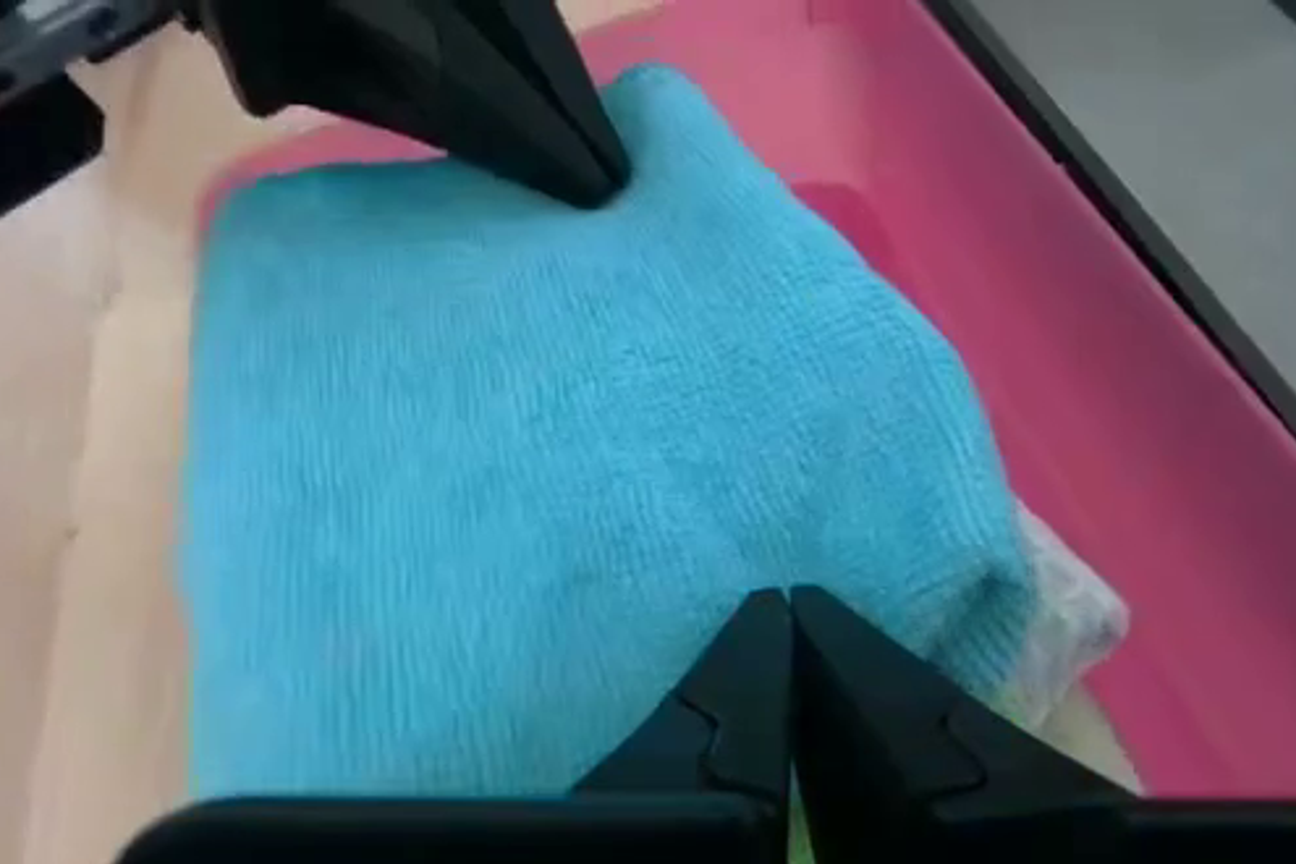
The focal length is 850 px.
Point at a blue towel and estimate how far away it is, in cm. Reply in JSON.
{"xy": [566, 420], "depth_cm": 13.9}
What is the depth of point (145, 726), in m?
0.216
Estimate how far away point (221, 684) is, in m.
0.122
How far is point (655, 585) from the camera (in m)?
0.121
